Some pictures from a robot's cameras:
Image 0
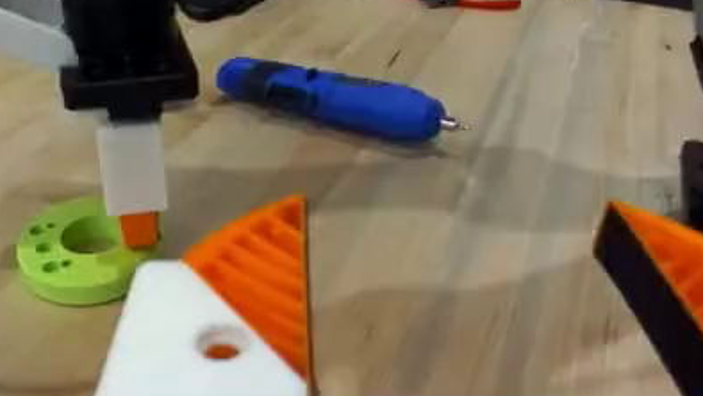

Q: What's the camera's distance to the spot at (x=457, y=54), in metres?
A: 0.716
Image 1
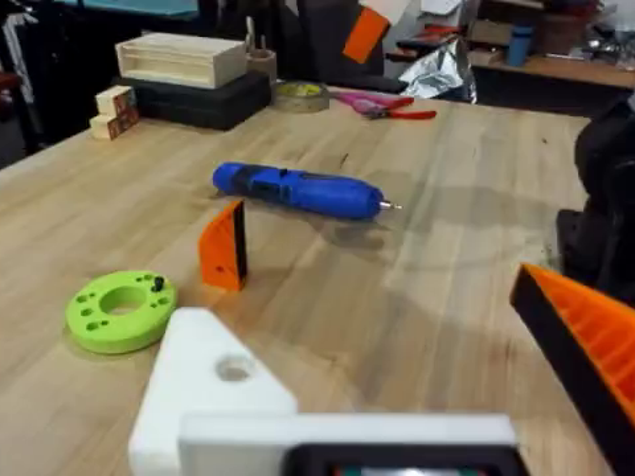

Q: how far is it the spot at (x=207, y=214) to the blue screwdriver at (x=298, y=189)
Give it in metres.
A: 0.110
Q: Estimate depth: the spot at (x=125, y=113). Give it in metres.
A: 0.755
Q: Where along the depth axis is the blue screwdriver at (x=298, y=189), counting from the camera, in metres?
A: 0.542
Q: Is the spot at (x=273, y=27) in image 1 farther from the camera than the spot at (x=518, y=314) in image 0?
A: yes
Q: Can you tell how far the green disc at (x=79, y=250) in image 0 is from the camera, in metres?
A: 0.410
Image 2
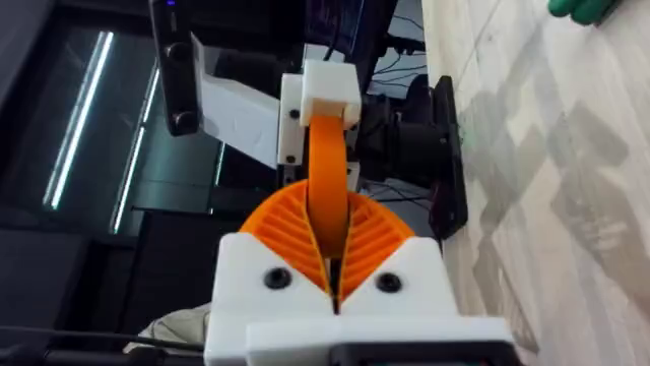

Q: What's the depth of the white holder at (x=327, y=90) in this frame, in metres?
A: 0.211
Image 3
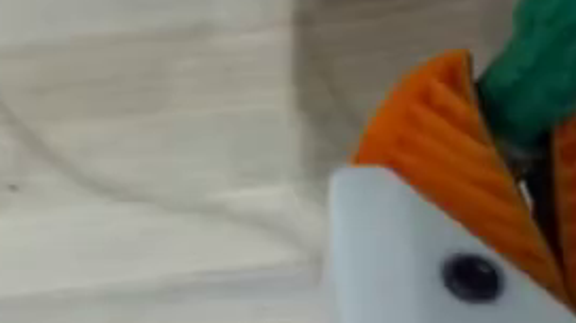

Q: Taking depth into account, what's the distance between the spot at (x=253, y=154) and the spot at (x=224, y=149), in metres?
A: 0.016
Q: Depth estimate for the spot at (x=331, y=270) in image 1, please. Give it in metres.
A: 0.473
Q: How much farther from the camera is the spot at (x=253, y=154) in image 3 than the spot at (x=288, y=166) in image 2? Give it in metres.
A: 0.114
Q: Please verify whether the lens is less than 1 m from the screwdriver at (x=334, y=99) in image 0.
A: yes
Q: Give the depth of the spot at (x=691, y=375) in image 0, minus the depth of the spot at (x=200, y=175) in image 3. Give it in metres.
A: -0.242
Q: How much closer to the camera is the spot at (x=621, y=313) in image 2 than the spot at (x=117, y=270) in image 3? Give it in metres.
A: 0.226
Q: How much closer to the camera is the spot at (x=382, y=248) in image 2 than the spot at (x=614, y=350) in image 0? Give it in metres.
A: 0.247
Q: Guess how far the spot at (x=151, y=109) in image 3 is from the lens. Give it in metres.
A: 0.403
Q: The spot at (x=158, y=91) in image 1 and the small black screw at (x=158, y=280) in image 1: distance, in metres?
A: 0.474
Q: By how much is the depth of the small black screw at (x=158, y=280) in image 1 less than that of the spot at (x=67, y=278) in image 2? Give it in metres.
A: 1.428
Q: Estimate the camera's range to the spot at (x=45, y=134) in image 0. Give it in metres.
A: 0.520
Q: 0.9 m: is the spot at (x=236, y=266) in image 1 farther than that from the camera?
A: no
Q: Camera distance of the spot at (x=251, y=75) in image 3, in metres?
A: 0.399
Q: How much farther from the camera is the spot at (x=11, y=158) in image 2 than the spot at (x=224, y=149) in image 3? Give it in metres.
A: 1.973
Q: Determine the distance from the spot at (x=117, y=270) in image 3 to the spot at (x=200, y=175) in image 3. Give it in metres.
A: 0.069
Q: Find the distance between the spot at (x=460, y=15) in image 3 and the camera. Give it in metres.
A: 0.390
